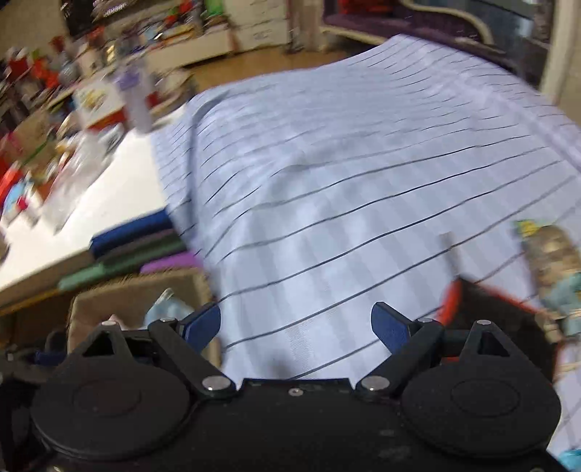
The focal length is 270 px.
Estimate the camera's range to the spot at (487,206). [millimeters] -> Around 238 mm
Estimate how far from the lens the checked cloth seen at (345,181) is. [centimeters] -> Around 28.1 cm
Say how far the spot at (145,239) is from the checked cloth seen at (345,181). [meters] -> Around 0.349 m
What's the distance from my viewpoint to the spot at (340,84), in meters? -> Around 0.539 m
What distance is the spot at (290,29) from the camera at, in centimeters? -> Around 198.9 cm
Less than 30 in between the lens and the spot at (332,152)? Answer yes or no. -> Yes
